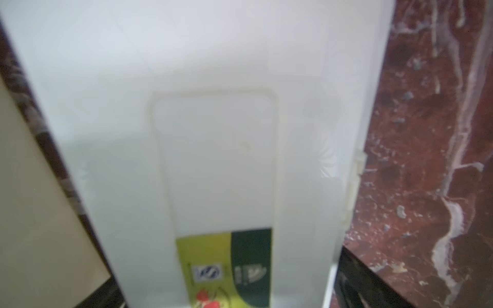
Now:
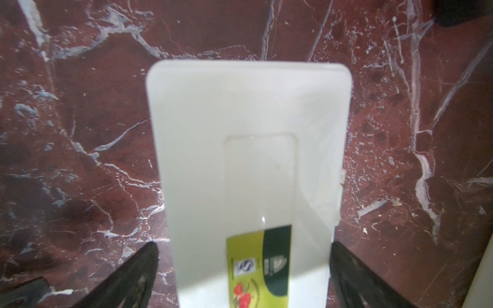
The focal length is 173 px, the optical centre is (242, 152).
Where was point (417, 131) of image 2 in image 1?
[457, 165]
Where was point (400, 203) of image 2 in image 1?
[405, 269]
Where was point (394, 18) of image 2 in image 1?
out of view
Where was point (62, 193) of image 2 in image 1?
out of view
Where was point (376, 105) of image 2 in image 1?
[390, 117]
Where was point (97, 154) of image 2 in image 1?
out of view
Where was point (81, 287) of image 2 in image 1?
out of view
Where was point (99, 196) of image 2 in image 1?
out of view
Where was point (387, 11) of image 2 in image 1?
out of view
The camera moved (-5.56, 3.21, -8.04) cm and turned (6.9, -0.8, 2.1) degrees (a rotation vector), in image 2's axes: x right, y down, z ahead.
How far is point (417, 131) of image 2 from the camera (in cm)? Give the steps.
Same point in image 1: (457, 165)
Lens distortion: small
With the camera's turn undone = (457, 165) rotated by (-6.9, 0.8, -2.1) degrees = (467, 178)
Shift in x = 467 - 417 = 50 px
Pixels from centre = 467 - 242 = 225 px
Depth = (focal length * move right - pixels from centre * move ahead) / shift = (173 * (-5.56) - 225 * (-8.04)) / 50 = (-961.88 - (-1809)) / 50 = 847.12 / 50 = 16.9 cm
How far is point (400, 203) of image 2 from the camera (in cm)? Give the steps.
Same point in image 1: (405, 269)
Lens distortion: small, but non-square pixels can throw off triangulation
Depth by eye: about 18.7 cm
